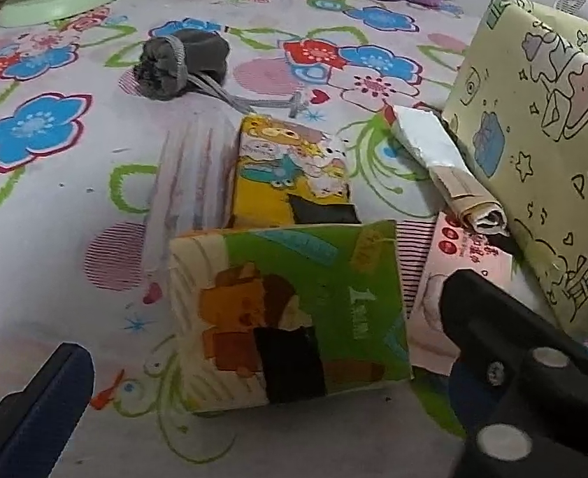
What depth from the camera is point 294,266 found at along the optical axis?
123mm

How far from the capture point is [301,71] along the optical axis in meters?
0.308

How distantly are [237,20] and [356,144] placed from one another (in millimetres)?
232

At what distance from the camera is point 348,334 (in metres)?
0.125

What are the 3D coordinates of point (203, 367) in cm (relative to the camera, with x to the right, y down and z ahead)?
(-2.5, 3.7, 11.7)

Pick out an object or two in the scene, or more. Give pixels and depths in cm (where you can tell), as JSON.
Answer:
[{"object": "green tissue pack", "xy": [294, 305], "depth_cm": 12.3}, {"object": "pink tissue pack", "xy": [472, 261]}, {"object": "grey drawstring pouch", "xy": [182, 59], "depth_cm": 24.6}, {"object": "yellow tissue pack", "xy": [294, 171], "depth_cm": 17.3}]

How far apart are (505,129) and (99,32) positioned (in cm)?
37.1

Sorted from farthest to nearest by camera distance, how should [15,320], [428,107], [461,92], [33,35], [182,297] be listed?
[33,35] → [428,107] → [461,92] → [15,320] → [182,297]

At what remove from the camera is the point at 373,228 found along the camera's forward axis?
130 mm

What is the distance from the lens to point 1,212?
0.601 ft

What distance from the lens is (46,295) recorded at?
0.505 ft

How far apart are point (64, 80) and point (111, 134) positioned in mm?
105

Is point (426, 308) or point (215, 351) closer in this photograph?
point (215, 351)

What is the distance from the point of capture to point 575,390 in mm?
56

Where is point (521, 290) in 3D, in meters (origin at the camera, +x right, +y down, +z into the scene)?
(0.105, 0.024, 0.178)

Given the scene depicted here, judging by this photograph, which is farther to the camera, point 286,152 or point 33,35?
point 33,35

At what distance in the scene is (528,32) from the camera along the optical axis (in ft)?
0.524

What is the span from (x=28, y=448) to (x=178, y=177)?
0.137m
